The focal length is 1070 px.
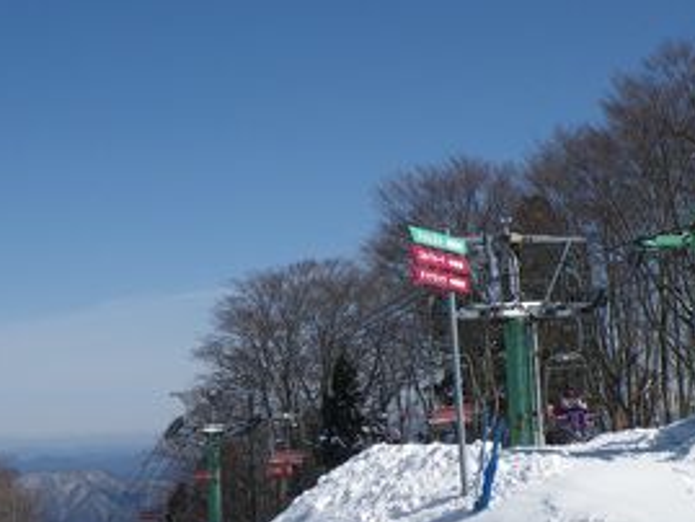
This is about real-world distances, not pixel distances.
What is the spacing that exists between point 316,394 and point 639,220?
19442mm

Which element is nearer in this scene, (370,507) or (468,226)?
(370,507)

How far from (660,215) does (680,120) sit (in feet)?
9.73

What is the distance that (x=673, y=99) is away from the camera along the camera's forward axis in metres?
30.8

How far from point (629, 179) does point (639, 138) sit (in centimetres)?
143

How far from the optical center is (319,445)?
134 ft

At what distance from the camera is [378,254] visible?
4053 centimetres

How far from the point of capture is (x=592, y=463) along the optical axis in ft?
54.8

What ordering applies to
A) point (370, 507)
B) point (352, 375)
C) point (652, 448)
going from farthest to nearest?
point (352, 375), point (652, 448), point (370, 507)

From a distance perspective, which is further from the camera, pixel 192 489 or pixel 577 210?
pixel 192 489

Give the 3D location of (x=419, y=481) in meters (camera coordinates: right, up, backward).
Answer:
(1.14, -3.47, -17.27)

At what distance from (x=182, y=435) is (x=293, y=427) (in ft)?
33.0

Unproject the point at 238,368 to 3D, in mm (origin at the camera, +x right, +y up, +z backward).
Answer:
(-4846, -4744, -48291)

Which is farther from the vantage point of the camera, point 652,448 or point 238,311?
point 238,311

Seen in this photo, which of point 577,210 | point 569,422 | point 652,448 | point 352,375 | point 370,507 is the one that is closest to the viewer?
point 370,507

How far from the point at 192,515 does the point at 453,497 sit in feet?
102

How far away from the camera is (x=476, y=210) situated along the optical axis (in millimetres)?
37728

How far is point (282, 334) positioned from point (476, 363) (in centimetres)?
1080

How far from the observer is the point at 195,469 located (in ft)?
148

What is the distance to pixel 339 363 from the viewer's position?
40.7 metres

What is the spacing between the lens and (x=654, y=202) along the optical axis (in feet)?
105

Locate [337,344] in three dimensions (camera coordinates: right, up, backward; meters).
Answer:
(-0.45, -3.60, -46.87)

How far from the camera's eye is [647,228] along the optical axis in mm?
32244
